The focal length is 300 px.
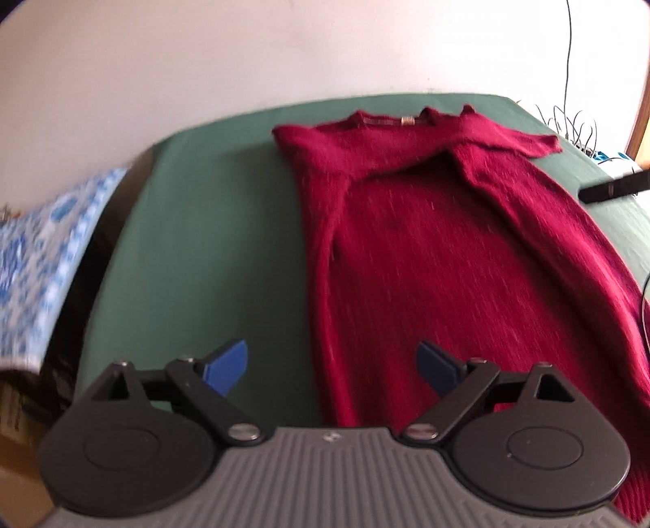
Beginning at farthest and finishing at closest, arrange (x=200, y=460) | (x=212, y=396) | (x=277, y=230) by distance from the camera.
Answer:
(x=277, y=230)
(x=212, y=396)
(x=200, y=460)

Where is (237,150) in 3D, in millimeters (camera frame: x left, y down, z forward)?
(147, -183, 422)

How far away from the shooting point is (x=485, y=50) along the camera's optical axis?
0.513m

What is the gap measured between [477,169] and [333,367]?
0.879 feet

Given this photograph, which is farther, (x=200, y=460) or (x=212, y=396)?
(x=212, y=396)

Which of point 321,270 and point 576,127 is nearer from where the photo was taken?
point 321,270

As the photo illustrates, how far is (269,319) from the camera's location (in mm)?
223

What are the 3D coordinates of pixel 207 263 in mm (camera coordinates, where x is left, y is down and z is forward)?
(118, -6, 264)

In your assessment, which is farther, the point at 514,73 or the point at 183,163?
the point at 514,73

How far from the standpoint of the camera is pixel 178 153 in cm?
44.6

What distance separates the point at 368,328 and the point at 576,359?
16.8cm

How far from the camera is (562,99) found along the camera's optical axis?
614 mm

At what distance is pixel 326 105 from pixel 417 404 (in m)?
0.543

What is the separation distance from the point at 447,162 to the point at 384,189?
0.101 meters

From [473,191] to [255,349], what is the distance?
0.869 ft

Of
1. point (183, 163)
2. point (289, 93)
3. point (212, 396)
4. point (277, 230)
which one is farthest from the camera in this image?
point (289, 93)

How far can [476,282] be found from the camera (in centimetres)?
22.7

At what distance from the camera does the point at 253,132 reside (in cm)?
46.5

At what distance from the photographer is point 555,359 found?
0.173m

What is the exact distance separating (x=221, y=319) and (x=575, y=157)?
0.592 metres

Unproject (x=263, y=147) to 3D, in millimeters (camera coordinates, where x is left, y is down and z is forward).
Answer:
(106, -182, 416)

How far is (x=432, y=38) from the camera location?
489 mm

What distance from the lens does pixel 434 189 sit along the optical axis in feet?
1.008
